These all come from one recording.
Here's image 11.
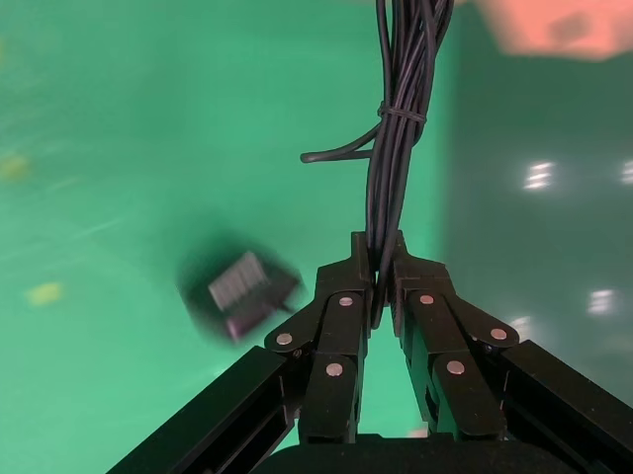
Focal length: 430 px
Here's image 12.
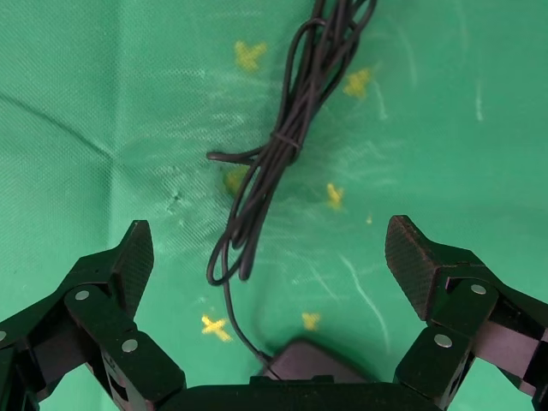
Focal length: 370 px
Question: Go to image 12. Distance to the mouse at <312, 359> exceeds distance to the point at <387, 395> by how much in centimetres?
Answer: 15.3cm

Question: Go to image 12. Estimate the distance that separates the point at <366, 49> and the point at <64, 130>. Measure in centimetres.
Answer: 14.3cm

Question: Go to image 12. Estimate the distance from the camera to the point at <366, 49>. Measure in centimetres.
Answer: 18.0cm

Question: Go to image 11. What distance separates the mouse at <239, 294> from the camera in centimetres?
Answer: 29.9cm

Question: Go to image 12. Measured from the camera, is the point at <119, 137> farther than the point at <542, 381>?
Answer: yes

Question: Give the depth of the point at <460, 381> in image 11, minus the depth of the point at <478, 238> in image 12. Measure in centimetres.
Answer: -15.2cm

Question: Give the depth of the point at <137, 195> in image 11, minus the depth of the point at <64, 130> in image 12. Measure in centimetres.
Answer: 10.3cm

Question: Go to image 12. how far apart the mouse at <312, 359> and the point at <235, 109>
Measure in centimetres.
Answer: 14.9cm

